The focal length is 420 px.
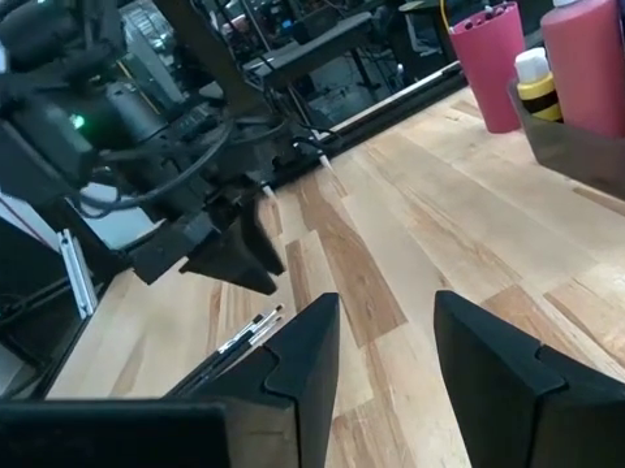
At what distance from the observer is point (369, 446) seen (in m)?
0.249

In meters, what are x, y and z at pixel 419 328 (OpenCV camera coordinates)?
(0.080, 0.070, 0.307)

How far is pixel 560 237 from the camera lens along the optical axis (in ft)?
1.013

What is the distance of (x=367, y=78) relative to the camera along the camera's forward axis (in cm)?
358.2

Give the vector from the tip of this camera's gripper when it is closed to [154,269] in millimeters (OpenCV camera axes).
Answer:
(-128, 5, 192)

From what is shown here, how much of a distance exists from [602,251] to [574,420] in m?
0.286

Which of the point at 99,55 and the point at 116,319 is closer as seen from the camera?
the point at 99,55

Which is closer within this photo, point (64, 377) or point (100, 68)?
point (100, 68)

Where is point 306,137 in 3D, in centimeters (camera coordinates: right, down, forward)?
(-0.8, -17.5, 76.8)

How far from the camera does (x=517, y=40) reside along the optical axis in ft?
1.450

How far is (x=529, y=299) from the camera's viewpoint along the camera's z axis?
0.905 ft

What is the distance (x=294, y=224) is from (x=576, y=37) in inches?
15.31

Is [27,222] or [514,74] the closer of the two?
[514,74]

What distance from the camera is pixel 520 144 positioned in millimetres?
456

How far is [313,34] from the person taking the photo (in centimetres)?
120.9

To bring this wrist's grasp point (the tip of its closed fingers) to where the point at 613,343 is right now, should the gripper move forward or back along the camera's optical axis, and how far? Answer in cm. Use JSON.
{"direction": "forward", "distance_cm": 11.3}

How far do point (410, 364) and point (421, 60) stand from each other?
341.6 centimetres

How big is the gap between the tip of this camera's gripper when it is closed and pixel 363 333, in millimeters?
235

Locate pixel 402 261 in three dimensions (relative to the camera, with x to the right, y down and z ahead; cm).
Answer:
(8.5, 2.6, 38.6)

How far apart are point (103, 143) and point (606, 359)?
346 millimetres

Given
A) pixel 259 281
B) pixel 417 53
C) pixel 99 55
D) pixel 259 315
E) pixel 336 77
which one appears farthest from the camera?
pixel 336 77

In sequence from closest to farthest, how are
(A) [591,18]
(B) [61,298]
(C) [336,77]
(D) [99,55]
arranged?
(A) [591,18]
(D) [99,55]
(B) [61,298]
(C) [336,77]

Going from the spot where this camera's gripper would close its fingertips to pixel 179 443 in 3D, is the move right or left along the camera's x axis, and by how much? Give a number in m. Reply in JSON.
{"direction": "left", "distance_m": 0.033}

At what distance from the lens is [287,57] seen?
1179mm

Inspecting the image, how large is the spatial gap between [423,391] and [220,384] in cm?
22.9

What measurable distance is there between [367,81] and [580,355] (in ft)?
12.036

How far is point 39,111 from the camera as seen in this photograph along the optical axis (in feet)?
0.883
